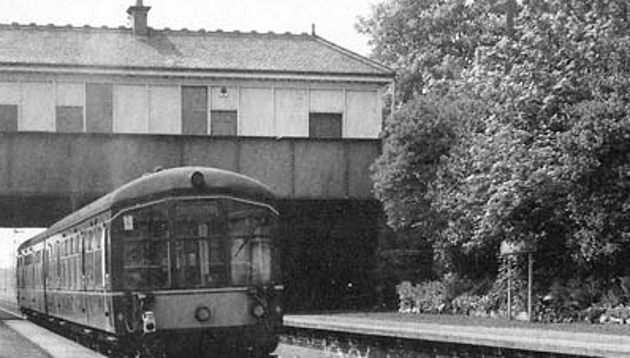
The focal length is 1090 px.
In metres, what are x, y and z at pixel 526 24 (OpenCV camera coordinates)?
(4.60, -3.36, 24.17)

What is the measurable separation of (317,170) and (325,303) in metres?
4.86

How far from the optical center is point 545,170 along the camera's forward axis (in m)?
21.8

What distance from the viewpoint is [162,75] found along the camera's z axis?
119 ft

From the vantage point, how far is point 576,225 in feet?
73.0

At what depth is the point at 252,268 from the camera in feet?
48.2

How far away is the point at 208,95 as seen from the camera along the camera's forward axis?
36.7 m

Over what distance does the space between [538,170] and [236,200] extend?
352 inches

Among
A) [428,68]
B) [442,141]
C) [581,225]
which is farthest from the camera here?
[428,68]

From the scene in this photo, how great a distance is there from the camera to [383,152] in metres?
29.3

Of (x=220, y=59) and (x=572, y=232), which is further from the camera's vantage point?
(x=220, y=59)

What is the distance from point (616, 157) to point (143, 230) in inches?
417

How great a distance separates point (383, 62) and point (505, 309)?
78.0 feet

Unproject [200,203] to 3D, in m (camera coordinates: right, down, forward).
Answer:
(-1.55, 0.33, 14.69)

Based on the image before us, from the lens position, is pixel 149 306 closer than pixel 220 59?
Yes

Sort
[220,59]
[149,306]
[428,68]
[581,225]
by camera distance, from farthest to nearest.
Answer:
1. [428,68]
2. [220,59]
3. [581,225]
4. [149,306]

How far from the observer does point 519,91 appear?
75.6 feet

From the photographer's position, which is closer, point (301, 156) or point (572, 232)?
point (572, 232)

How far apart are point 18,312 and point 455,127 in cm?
2920

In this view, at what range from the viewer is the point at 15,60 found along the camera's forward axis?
3540cm

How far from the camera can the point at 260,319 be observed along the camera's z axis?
14521 mm

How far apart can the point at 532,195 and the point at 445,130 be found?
581 centimetres

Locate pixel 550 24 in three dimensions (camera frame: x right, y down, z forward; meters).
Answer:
(4.97, -3.26, 23.53)
